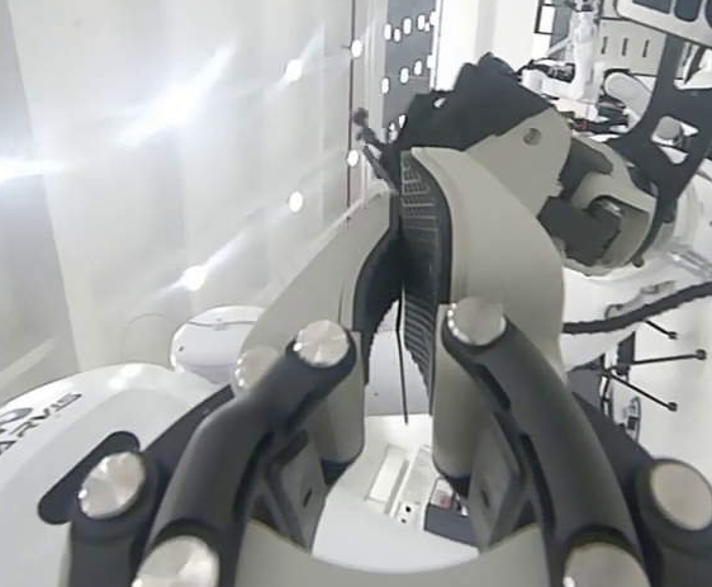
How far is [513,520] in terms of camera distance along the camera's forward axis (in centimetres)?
8.1

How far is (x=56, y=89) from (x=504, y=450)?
5139mm

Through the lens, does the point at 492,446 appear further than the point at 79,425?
No

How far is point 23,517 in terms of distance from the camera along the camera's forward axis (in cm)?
37.9

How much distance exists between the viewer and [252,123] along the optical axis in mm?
6301

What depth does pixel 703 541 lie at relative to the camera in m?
0.069

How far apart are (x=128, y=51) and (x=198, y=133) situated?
1.109 metres

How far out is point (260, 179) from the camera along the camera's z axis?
6.662m

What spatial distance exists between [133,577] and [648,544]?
60 mm

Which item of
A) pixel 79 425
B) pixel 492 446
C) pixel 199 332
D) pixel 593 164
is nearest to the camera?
pixel 492 446

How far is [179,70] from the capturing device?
17.192 ft

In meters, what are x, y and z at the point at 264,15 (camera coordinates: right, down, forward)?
(-1.027, -3.155, 5.944)

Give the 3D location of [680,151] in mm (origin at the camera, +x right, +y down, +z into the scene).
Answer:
(156, -69, 249)

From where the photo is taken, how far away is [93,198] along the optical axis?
4.915m

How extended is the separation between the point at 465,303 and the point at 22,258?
5.491 m

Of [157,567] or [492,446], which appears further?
[492,446]

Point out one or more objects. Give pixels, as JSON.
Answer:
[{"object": "strap", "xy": [402, 354]}]

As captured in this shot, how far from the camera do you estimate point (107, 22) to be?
4.495 meters
